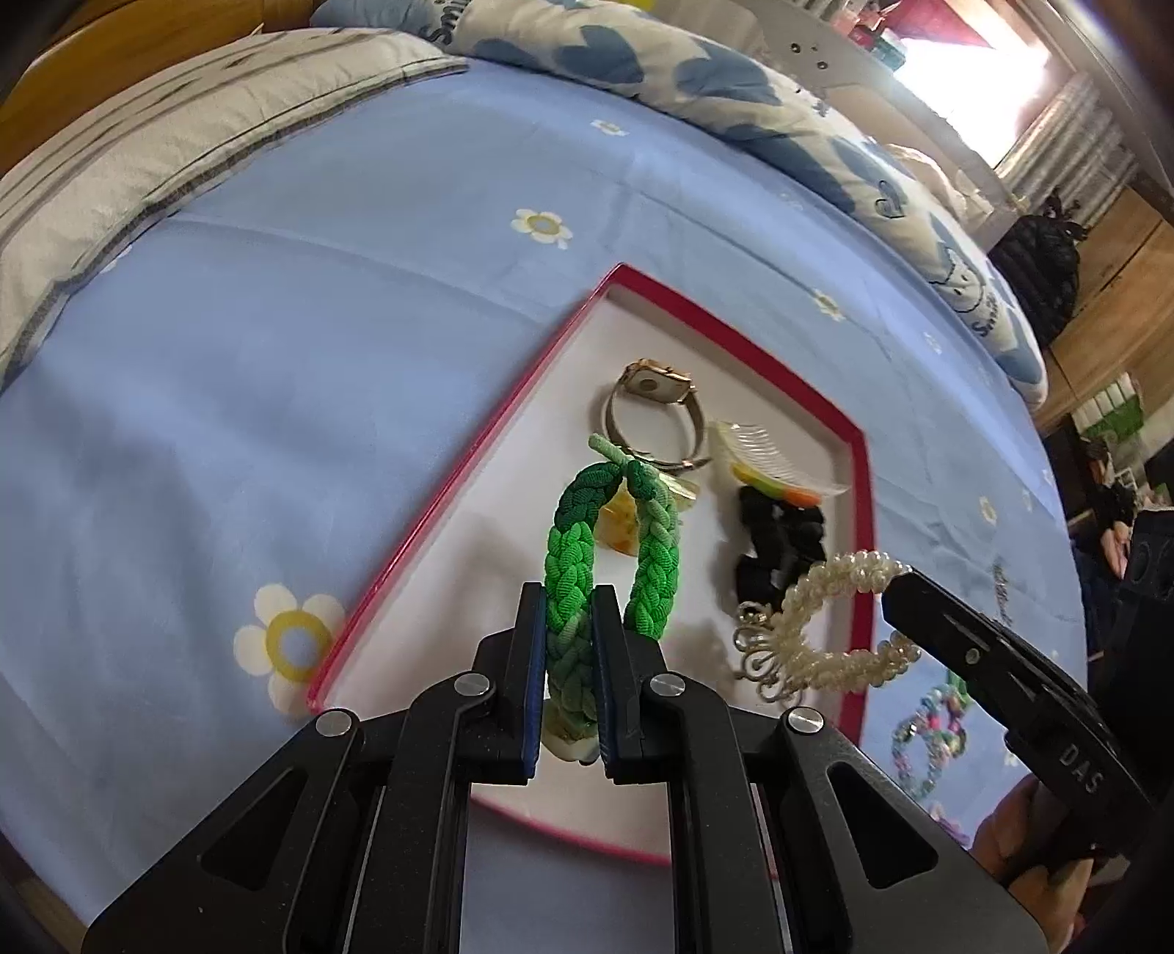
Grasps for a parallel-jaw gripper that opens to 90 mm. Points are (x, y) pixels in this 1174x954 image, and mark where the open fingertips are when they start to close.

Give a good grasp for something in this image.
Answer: [[430, 473], [486, 506]]

